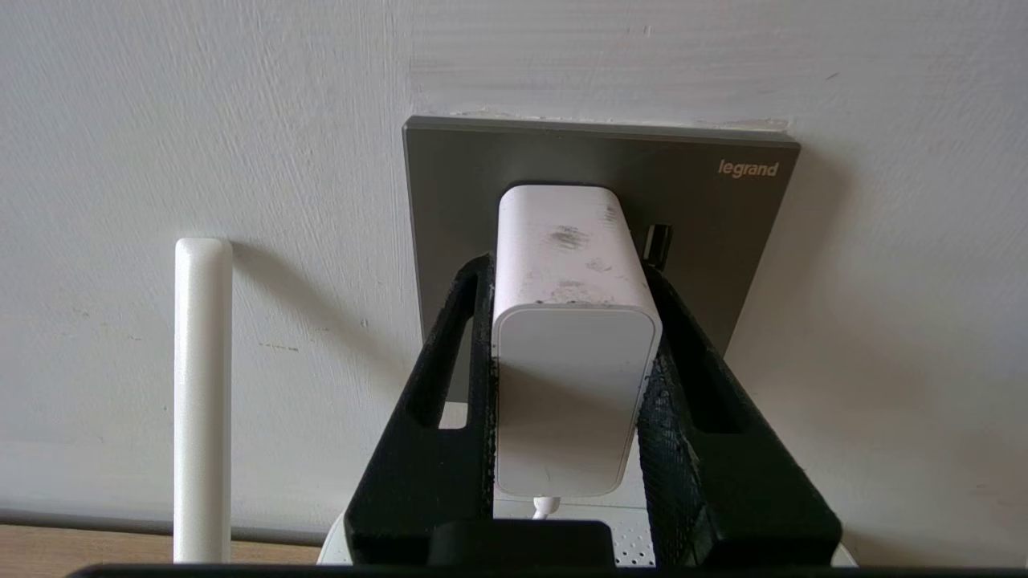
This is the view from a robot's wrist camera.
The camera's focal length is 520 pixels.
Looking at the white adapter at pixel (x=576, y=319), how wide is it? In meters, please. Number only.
0.030
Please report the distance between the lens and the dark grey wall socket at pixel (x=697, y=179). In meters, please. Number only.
0.119
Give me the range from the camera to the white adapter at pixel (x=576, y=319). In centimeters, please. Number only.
9.1
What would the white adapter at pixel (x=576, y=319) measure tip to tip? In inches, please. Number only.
2.8
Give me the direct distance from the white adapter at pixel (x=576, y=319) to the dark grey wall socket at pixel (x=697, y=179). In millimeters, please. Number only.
52
